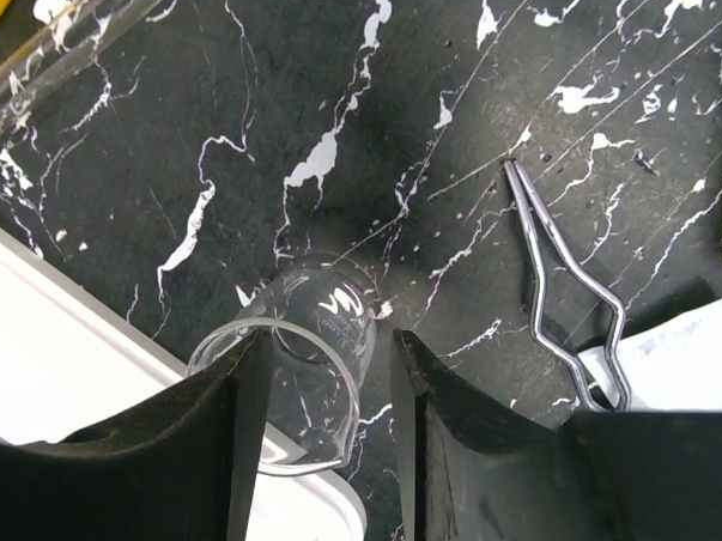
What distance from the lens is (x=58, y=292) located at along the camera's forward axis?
23.7cm

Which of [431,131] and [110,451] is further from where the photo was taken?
[431,131]

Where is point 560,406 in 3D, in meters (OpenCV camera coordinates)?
(0.087, 0.059, 0.224)

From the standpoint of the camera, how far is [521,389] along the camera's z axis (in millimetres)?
225

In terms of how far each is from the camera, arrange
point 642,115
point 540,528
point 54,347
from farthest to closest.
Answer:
point 54,347 > point 642,115 > point 540,528

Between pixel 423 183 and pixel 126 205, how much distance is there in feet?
0.430

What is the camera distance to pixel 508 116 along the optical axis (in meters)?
0.194

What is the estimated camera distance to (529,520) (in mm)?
47

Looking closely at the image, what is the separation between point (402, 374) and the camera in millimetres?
120

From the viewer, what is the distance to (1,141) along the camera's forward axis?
0.230 m

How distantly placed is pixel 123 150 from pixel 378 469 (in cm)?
18.7

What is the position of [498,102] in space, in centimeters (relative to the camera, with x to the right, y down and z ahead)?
(5.1, -6.2, 19.3)

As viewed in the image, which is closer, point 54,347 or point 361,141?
point 361,141

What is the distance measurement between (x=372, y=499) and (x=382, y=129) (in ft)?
0.578

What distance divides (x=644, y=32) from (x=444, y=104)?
7.1cm

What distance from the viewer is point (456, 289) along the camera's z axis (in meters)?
0.216

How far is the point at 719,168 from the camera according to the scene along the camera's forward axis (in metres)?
0.188

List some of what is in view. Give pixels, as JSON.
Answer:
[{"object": "empty clear beaker", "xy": [319, 308]}]
